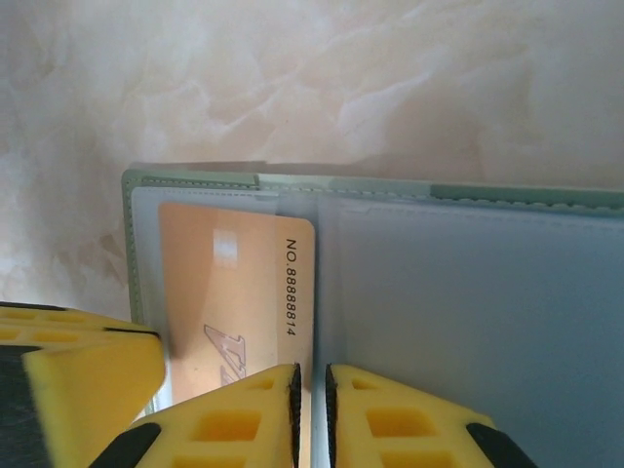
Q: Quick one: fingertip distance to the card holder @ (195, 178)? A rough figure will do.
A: ~7 centimeters.
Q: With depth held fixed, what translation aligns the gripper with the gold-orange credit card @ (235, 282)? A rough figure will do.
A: Left: 2 centimeters, up: 2 centimeters.
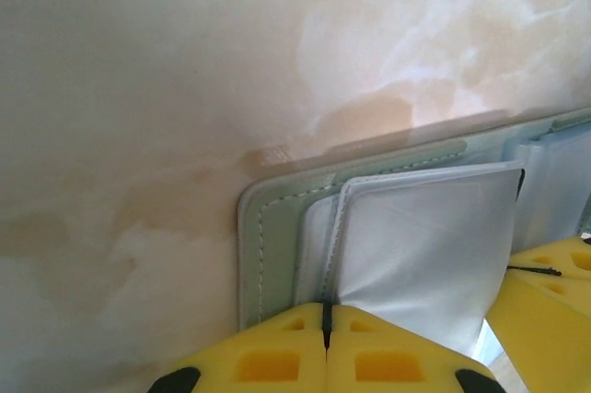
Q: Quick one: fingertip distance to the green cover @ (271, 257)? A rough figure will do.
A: ~3 centimeters.
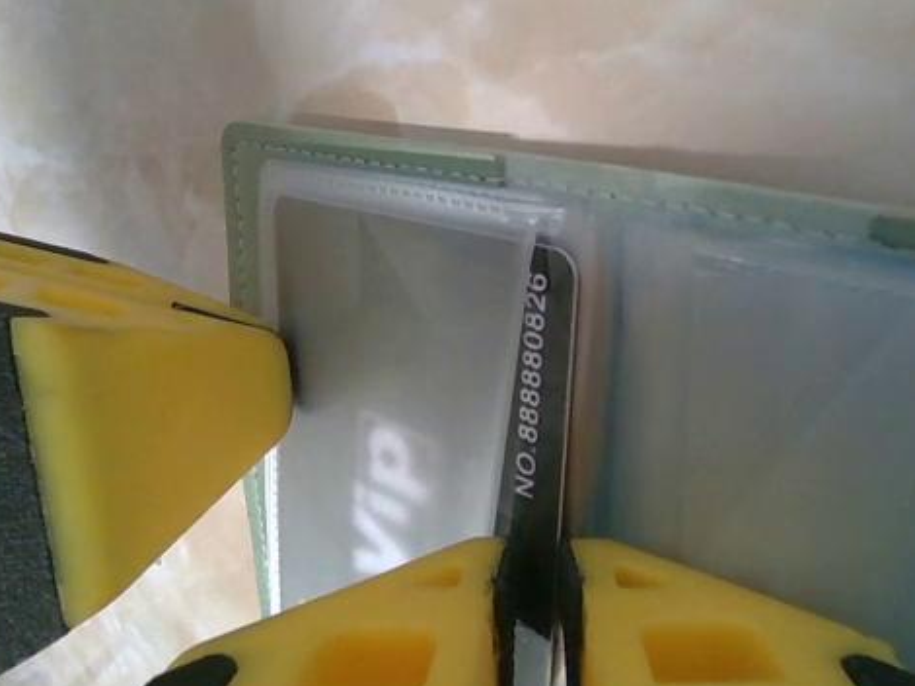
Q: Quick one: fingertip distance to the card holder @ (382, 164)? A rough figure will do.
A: ~6 centimeters.
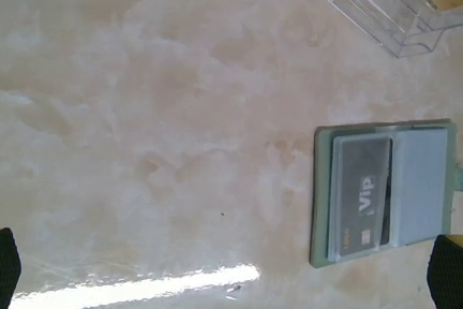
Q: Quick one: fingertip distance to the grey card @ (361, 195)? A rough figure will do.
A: ~26 centimeters.
